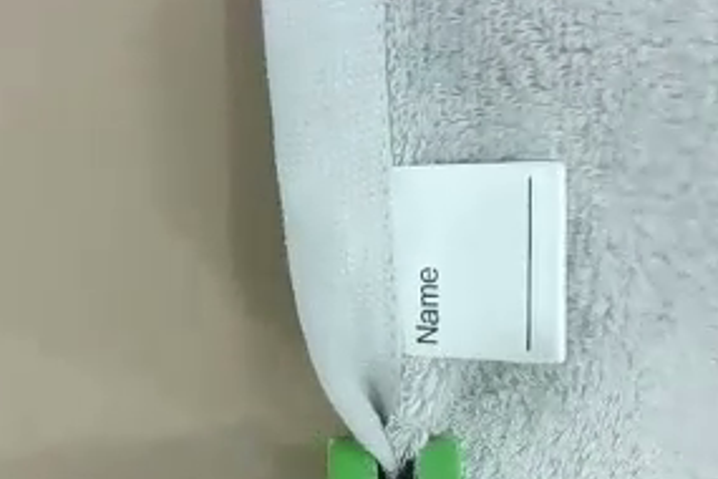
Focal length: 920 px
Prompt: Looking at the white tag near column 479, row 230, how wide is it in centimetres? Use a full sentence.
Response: Width-wise, the white tag near column 479, row 230 comes in at 2.8 cm.

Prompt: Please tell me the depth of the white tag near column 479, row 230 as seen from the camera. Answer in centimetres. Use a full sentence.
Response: From the viewpoint of this photo, the white tag near column 479, row 230 is 14.4 cm away.

